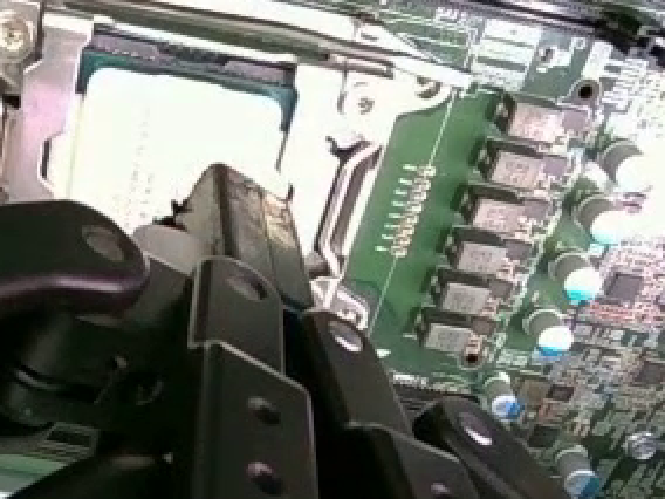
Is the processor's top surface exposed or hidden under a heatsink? Exposed, with no heatsink on it
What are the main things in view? Black gripper, circuit board, processor, metal socket frame, capacitors
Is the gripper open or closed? It looks closed
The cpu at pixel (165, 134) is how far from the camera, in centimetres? around 18.2 centimeters
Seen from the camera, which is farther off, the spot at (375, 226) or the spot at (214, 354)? the spot at (375, 226)
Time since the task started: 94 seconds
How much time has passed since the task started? 94 seconds have passed since the task started.
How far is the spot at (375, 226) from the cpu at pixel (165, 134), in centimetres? around 5.2 centimeters
